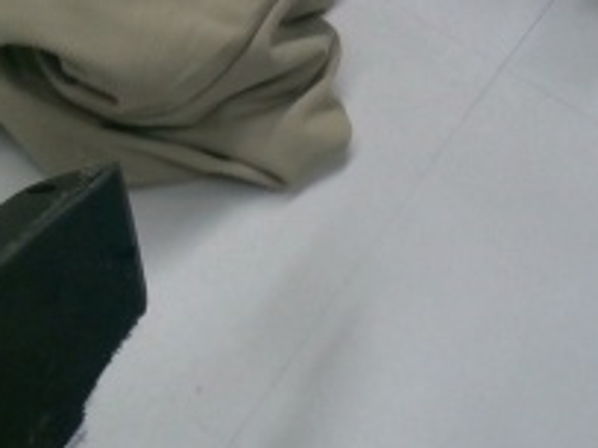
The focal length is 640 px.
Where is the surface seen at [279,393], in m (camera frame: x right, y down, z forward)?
(-0.005, 0.049, 0.185)

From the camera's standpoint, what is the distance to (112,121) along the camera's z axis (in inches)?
8.04

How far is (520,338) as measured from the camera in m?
0.207

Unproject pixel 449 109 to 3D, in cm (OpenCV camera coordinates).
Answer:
(6.6, -5.0, 27.1)

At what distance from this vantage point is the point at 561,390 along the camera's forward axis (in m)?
0.197

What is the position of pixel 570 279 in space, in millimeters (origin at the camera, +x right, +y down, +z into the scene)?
(102, 21, 226)

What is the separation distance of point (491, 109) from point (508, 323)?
0.109 metres

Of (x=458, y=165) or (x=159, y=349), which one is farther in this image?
(x=458, y=165)

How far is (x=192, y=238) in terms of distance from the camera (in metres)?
0.213

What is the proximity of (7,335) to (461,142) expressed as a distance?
22.0 cm

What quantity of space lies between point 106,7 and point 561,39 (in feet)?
0.777

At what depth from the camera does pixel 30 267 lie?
0.071 m

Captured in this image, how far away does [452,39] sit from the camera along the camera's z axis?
30.1 centimetres

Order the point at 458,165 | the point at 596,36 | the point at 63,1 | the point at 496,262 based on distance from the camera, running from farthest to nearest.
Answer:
the point at 596,36 > the point at 458,165 > the point at 496,262 > the point at 63,1

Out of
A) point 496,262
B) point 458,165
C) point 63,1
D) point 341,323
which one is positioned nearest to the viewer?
point 63,1

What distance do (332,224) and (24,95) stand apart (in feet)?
0.327

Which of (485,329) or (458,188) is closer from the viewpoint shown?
(485,329)

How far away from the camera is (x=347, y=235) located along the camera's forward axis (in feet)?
0.731

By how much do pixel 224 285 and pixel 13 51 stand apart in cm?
9.1

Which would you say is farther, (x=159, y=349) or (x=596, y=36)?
(x=596, y=36)

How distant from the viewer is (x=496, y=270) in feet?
0.732

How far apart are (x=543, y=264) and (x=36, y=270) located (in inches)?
7.72

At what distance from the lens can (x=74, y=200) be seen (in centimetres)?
7.8
